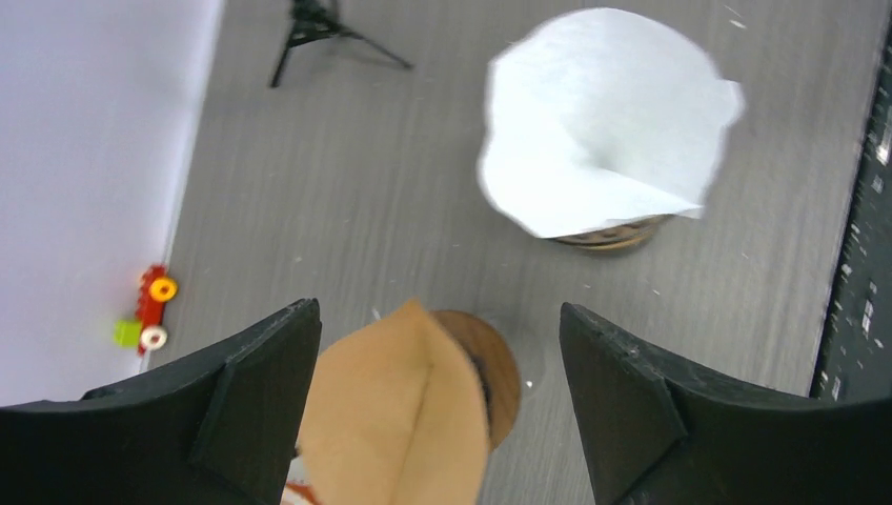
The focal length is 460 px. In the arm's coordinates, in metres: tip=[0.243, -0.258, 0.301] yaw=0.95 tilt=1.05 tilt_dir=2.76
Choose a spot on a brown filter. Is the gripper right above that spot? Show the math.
Brown filter: at (394, 410)
Going straight down, the gripper lands at: (565, 311)
Gap right in the picture ≈ -0.073 m
Gap up in the picture ≈ -0.058 m
Picture right, in the arm's axes = (cos(yaw), sin(yaw)) = (cos(0.95), sin(0.95)) = (0.582, 0.813)
Picture up, in the arm's axes = (-sin(yaw), cos(yaw)) = (-0.813, 0.582)
Move = gap right × picture right + gap up × picture up = -0.073 × (0.582, 0.813) + (-0.058) × (-0.813, 0.582) = (0.005, -0.093) m
New position = tip + move = (0.243, -0.258) + (0.005, -0.093) = (0.248, -0.351) m
Distance to move = √(0.005² + (-0.093)²) = 0.093 m
Lined up (within 0.02 m)? 0.093 ≥ 0.02, so no
